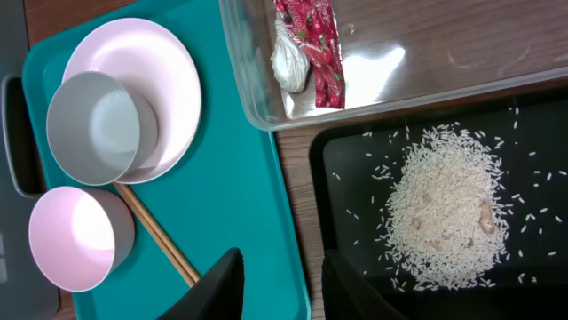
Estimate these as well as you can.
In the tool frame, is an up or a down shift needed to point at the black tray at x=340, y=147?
down

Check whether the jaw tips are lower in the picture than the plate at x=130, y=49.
yes

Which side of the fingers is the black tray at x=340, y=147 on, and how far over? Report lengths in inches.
right 2.3 inches

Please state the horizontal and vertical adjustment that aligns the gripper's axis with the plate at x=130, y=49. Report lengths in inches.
left 7.1 inches, up 1.9 inches

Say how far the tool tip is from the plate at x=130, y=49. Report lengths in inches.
13.5 inches

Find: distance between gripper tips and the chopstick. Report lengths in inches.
11.2 inches

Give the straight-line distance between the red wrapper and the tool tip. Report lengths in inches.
9.4 inches

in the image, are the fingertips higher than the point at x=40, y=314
yes

